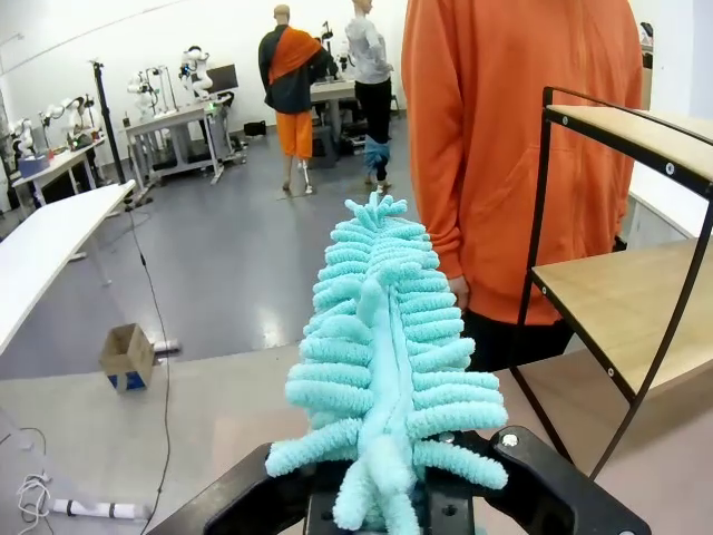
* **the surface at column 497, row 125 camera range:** 0.57 meters
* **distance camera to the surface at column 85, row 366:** 1.88 meters
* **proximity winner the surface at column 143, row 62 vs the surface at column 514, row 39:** the surface at column 514, row 39
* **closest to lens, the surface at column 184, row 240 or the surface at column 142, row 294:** the surface at column 142, row 294
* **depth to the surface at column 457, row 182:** 0.67 meters
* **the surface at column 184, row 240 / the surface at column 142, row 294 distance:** 0.74 meters
